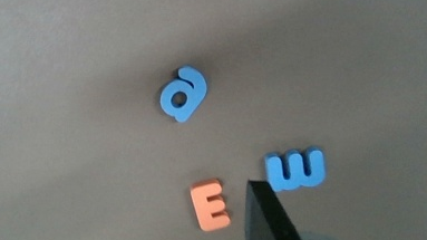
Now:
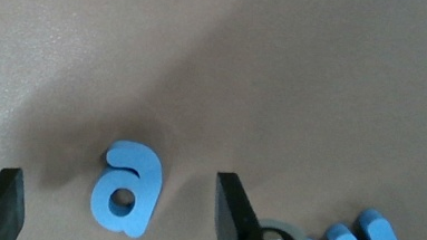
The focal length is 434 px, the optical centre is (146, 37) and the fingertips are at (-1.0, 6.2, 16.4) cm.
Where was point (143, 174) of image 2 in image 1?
[196, 86]
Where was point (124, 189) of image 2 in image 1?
[182, 92]
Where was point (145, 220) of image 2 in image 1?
[190, 113]
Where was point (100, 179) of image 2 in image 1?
[170, 83]
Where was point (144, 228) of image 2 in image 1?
[188, 117]
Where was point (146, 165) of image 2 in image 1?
[199, 82]
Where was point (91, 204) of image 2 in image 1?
[161, 98]
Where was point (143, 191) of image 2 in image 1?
[193, 96]
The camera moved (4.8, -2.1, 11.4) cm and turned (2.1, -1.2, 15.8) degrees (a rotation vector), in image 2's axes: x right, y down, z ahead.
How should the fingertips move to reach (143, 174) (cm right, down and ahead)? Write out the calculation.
In image 1: (196, 86)
Lens distortion: small
Corrected for the turn = (196, 86) rotated by (-2.1, 1.2, -15.8) degrees = (219, 85)
Disparity in y = 85 - 174 = -89 px
Pixels from centre = 85 - 37 = 48 px
Depth = (focal length * move down - pixels from centre * move ahead) / disparity = (434 * (-2.1) - 48 * 11.4) / (-89) = (-911.4 - 547.2) / (-89) = -1458.6 / (-89) = 16.4 cm
Right of the camera = (x - centre x) * depth / focal length = (143 - 146) * 16.4 / 434 = -0.1 cm
Down from the camera = (y - centre y) * depth / focal length = (174 - 37) * 16.4 / 434 = 5.2 cm
From the fingertips = (right, down, depth) - fingertips = (-0.1, 5.2, 16.4) - (-1.0, 6.2, 16.4) = (0.9, -1.0, 0.0) cm
Between the fingers? yes
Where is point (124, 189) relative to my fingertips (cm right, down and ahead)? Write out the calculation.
In image 1: (182, 92)
Lens distortion: small
Corrected for the turn = (182, 92) rotated by (-2.1, 1.2, -15.8) degrees = (207, 95)
Disparity in y = 95 - 189 = -94 px
Pixels from centre = 95 - 37 = 58 px
Depth = (focal length * move down - pixels from centre * move ahead) / disparity = (434 * (-2.1) - 58 * 11.4) / (-94) = (-911.4 - 661.2) / (-94) = -1572.6 / (-94) = 16.7 cm
Right of the camera = (x - centre x) * depth / focal length = (124 - 146) * 16.7 / 434 = -0.8 cm
Down from the camera = (y - centre y) * depth / focal length = (189 - 37) * 16.7 / 434 = 5.8 cm
From the fingertips = (right, down, depth) - fingertips = (-0.8, 5.8, 16.7) - (-1.0, 6.2, 16.4) = (0.2, -0.4, 0.3) cm
Between the fingers? yes
